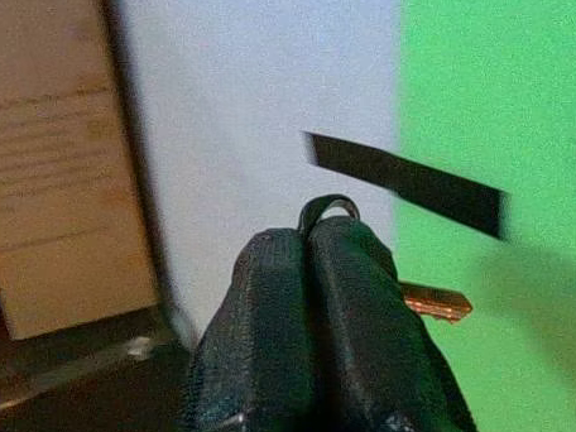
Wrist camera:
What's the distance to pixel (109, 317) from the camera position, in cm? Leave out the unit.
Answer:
59.9
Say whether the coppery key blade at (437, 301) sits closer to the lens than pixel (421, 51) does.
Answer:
yes
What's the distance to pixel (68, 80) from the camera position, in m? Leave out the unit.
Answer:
0.483
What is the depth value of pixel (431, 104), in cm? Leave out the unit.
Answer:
16.4
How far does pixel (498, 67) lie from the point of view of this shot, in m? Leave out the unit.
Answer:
0.137
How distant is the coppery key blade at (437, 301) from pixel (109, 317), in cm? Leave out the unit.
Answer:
54.0
